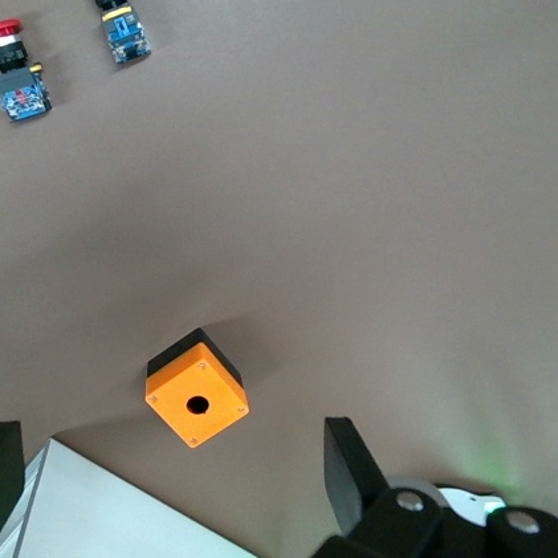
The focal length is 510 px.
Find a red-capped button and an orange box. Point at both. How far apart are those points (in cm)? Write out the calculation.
Red-capped button: pixel (1, 28), depth ≈ 40.6 cm
Orange box: pixel (194, 386), depth ≈ 48.7 cm
Gap in the image plane ≈ 34.3 cm
Depth gap = 48.7 - 40.6 = 8.1 cm
Distance = √(gap in the image plane² + depth gap²) = √(34.3² + 8.1²) = 35.2 cm
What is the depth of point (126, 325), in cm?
53.1
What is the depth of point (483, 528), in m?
0.104
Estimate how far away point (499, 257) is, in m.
0.536
